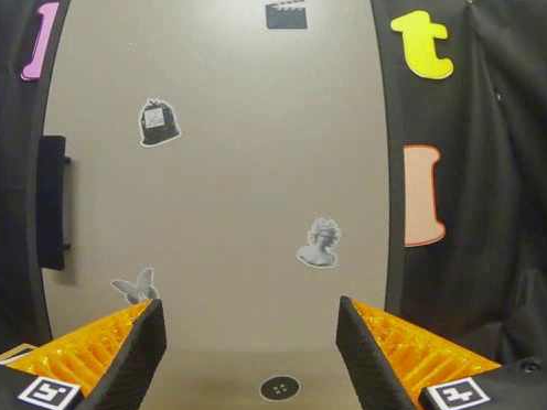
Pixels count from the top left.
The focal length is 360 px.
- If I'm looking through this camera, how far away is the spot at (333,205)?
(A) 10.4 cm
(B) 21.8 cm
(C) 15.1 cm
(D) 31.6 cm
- D
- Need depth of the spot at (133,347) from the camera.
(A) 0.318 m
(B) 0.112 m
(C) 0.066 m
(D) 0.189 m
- B
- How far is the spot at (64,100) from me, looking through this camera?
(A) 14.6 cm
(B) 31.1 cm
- B
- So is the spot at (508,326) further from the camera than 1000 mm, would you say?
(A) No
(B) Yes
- A
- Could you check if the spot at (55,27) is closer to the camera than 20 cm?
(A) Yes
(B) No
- B
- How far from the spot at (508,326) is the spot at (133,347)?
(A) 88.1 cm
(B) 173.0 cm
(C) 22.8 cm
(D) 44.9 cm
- A
